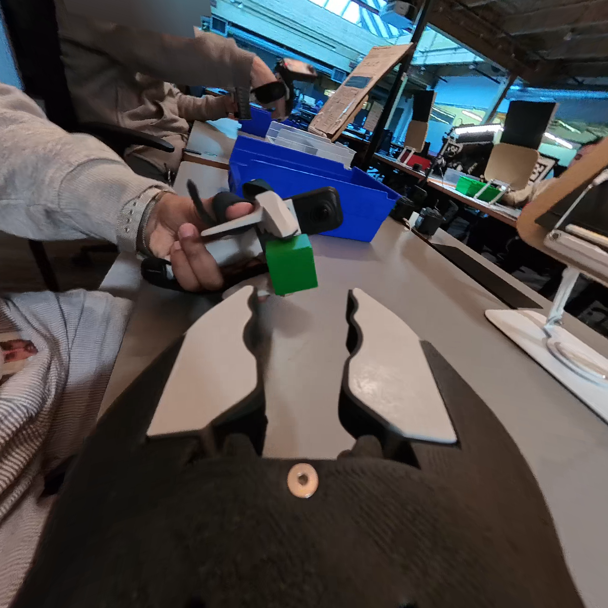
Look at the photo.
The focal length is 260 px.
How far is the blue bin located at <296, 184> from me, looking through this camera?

16.0 inches

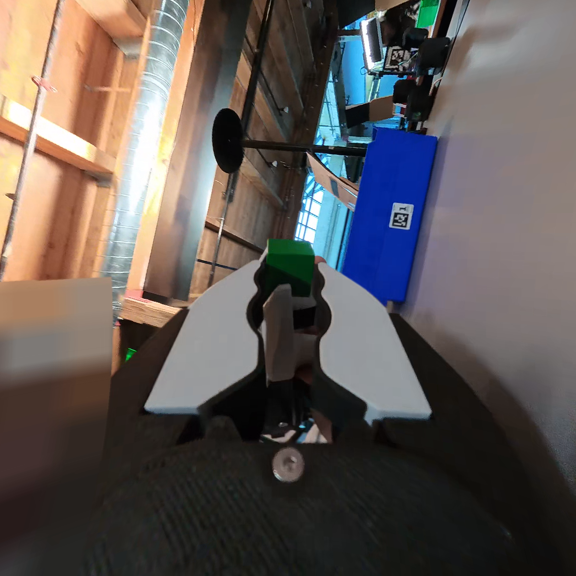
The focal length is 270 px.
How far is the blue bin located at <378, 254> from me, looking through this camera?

16.5 inches

